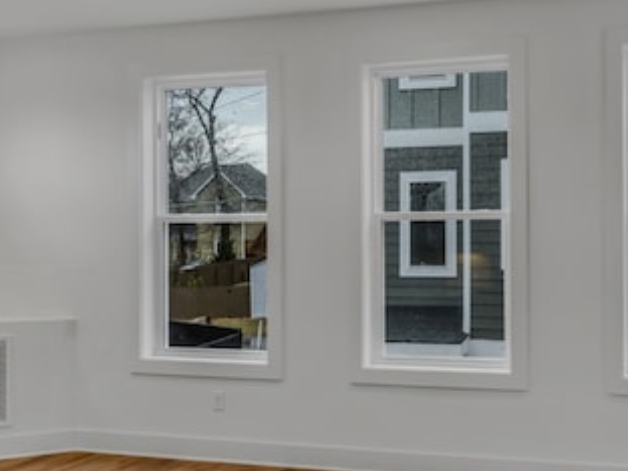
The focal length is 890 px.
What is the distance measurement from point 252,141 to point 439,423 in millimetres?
2028

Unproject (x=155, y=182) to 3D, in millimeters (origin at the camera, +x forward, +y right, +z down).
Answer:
(5691, -958, -324)

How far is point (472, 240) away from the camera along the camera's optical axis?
488cm

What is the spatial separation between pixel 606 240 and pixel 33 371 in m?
3.52

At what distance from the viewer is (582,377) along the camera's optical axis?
14.6 ft

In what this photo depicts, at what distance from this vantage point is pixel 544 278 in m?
4.55

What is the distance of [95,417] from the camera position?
5695 mm

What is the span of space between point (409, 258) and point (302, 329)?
2.41 feet

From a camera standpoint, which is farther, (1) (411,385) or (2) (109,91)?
(2) (109,91)

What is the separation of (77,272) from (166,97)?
1.22 m

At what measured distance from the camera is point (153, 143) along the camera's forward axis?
5.70 m

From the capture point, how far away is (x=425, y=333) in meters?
4.98

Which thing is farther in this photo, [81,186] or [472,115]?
[81,186]

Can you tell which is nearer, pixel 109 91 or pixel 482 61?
pixel 482 61

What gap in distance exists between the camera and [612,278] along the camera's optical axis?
440 cm

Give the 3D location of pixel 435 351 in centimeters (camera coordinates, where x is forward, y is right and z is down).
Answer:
(494, 69, 65)

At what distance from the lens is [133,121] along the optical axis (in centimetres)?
564

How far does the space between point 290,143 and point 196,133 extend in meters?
0.75

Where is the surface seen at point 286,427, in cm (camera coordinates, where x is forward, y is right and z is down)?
(516, -15, 111)

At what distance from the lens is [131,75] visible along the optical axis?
5634 millimetres

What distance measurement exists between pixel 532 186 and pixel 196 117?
86.4 inches
